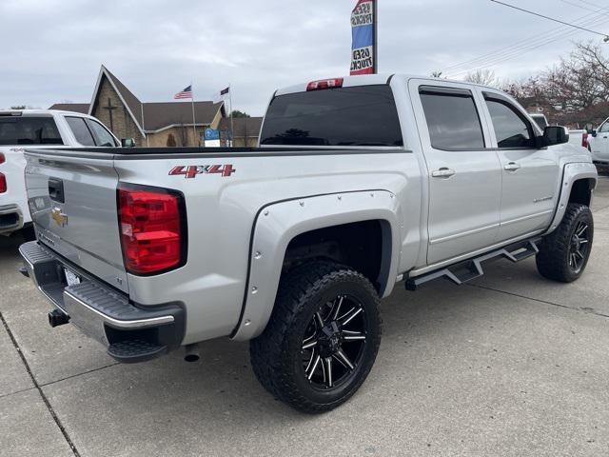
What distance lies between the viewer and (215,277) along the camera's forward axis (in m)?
2.22

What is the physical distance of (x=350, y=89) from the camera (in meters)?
3.68

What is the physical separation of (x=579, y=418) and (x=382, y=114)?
7.29 feet

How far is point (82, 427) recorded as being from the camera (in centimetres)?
267

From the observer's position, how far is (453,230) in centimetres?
351

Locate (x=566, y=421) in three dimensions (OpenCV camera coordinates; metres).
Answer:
(1.43, 1.05, 2.65)

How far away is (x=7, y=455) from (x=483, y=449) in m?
2.38

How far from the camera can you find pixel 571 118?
3256 cm

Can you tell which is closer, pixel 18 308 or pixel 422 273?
pixel 422 273

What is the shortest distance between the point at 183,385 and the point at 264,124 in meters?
2.43

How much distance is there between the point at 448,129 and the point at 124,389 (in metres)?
2.86

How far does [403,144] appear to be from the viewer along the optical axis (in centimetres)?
327

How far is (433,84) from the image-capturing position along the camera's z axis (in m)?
3.58

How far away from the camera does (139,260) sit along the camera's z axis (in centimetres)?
207

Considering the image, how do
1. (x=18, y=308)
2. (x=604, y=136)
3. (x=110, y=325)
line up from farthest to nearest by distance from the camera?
(x=604, y=136) → (x=18, y=308) → (x=110, y=325)

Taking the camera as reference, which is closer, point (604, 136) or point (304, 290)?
point (304, 290)

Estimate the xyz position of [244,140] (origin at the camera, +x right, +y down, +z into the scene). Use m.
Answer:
(-5.47, -7.96, 44.06)

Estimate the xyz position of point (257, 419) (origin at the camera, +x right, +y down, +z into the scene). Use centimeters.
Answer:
(-26, 107, 274)

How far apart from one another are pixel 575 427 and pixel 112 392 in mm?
2676

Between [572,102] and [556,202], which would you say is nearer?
[556,202]

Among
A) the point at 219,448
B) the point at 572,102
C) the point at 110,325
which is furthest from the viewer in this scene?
the point at 572,102

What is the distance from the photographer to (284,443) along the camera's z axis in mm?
2520

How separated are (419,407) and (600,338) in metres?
1.81
